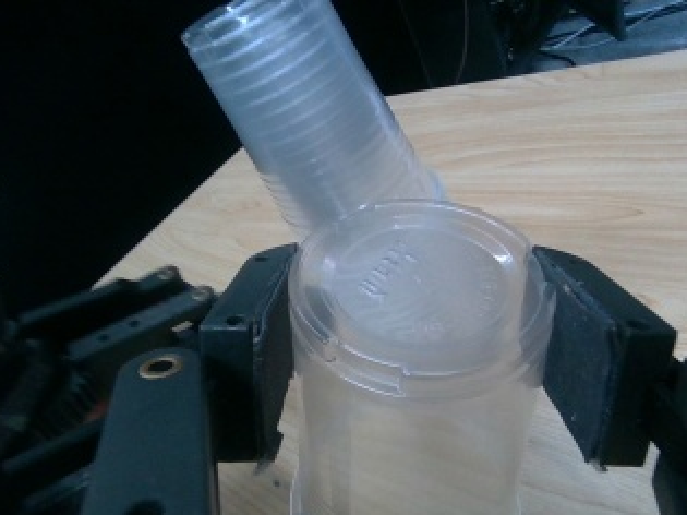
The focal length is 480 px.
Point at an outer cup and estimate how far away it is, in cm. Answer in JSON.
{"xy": [422, 300], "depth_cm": 9.1}
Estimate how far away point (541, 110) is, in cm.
38.6
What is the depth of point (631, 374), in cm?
7.0
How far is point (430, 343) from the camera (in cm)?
8.1
